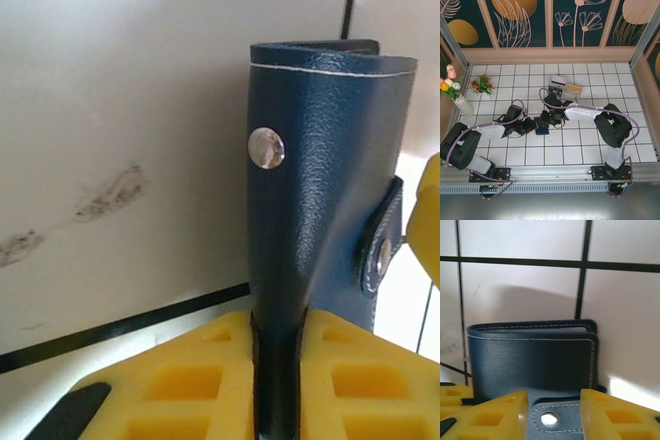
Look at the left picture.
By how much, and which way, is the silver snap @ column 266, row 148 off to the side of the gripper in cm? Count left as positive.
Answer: +0.2
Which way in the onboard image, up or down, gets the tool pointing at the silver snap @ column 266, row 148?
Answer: up
